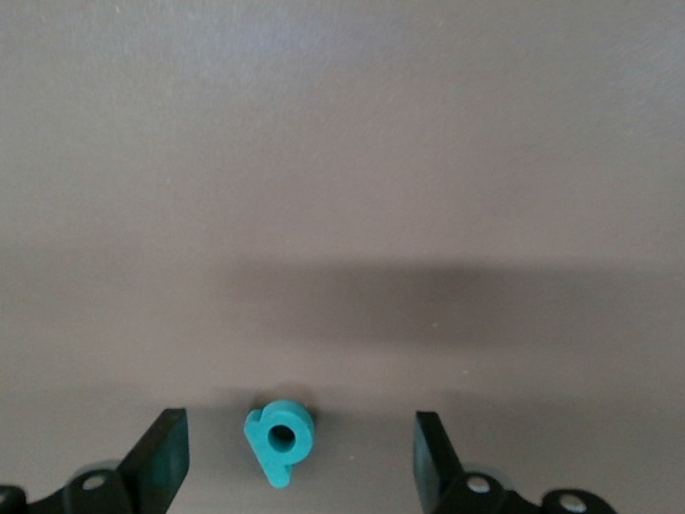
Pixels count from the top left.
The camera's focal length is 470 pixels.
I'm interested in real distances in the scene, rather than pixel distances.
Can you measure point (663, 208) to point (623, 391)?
I'd say 0.073 meters.
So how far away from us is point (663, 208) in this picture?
About 0.174 meters from the camera.
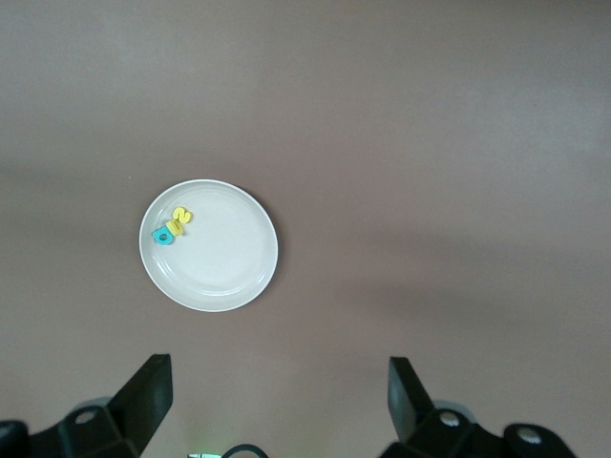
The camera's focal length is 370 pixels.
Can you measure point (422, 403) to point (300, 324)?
I'd say 0.485 meters.
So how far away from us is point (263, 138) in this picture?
About 0.513 meters from the camera.
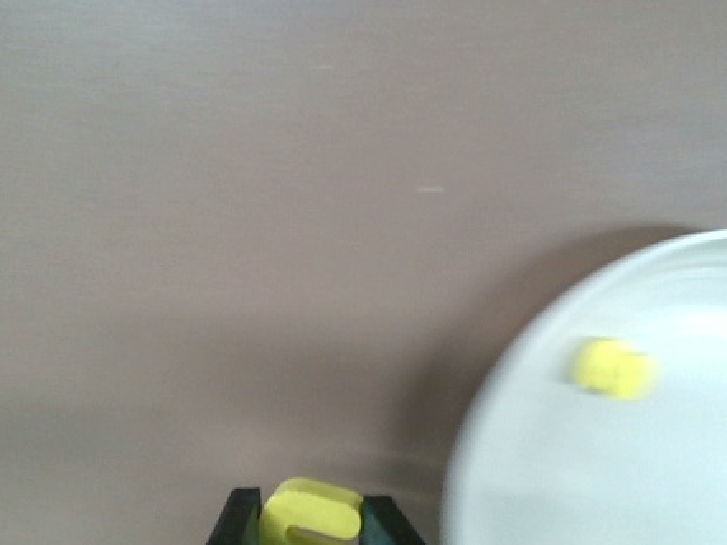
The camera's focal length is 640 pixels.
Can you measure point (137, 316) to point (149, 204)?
I'd say 0.038 meters.
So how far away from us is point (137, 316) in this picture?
About 0.213 meters from the camera.
